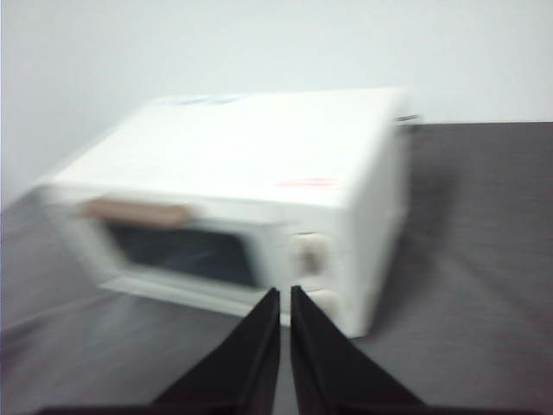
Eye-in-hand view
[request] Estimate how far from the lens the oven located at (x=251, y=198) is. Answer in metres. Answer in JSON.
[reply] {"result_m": 0.326}
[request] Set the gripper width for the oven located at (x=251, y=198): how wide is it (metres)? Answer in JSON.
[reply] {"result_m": 0.271}
